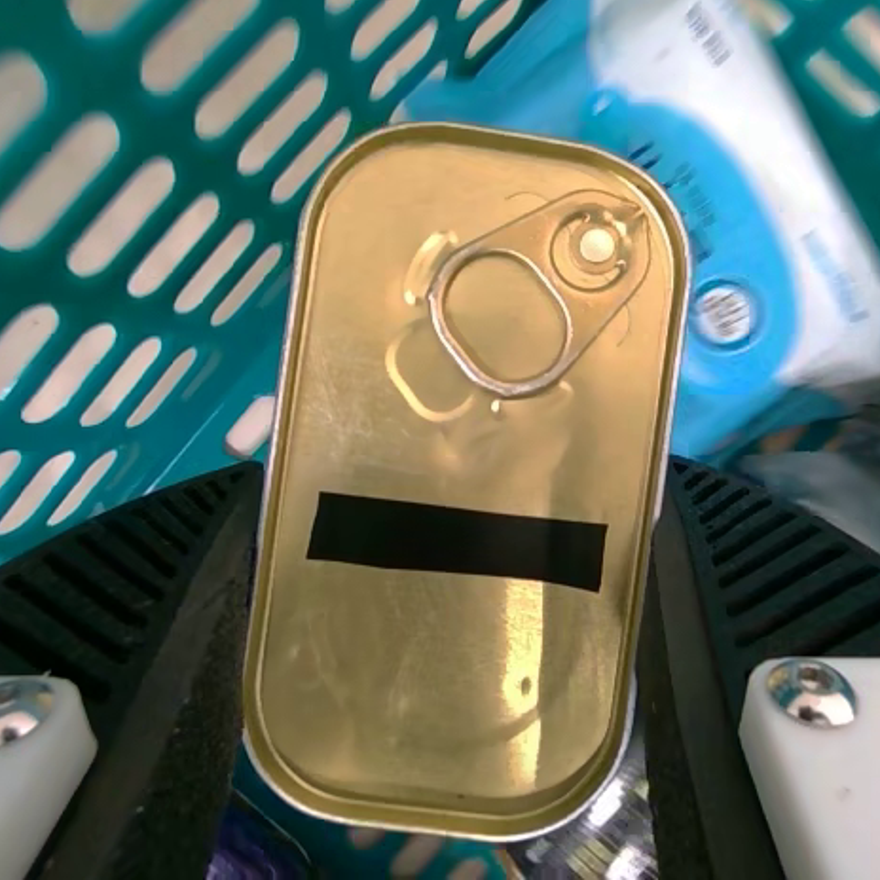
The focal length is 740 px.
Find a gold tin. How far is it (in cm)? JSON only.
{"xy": [440, 674], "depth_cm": 11.1}
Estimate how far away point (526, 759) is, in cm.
11.0
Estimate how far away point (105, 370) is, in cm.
16.1
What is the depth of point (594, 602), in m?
0.11
